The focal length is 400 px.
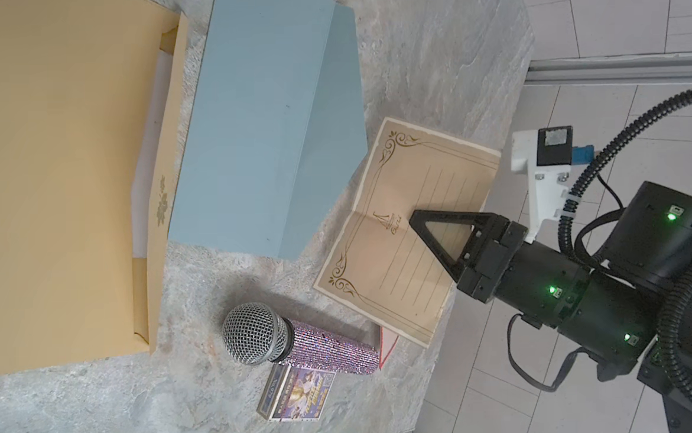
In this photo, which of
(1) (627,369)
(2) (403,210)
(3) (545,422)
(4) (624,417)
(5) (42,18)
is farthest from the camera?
(3) (545,422)

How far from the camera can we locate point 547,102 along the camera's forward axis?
30.98 inches

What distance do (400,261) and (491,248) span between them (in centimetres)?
9.3

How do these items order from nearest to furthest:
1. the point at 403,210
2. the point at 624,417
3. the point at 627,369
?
1. the point at 627,369
2. the point at 403,210
3. the point at 624,417

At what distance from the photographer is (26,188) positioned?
216 mm

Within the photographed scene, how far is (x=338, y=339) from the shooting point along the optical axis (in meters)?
0.407

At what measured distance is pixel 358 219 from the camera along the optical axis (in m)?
0.433

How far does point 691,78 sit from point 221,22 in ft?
2.384

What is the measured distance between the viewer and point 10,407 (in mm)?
223

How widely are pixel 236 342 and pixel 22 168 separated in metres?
0.174

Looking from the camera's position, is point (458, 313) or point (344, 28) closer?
point (344, 28)

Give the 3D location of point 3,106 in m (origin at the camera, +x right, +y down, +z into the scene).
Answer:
(-0.176, -0.052, 0.205)

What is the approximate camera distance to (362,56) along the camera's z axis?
41.6 centimetres

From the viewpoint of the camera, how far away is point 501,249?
1.124 feet

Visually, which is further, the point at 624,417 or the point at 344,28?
the point at 624,417

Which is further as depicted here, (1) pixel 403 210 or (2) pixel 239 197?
(1) pixel 403 210

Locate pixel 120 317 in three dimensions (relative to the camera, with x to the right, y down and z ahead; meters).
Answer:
(-0.158, 0.067, 0.266)

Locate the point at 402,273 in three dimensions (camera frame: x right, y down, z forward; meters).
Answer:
(0.056, 0.057, 0.399)

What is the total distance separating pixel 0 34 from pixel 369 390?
1.691ft

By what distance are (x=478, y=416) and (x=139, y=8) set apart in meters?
0.761

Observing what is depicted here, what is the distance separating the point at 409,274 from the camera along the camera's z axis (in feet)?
1.302

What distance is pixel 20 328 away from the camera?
221 millimetres

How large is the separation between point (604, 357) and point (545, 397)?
0.405 m
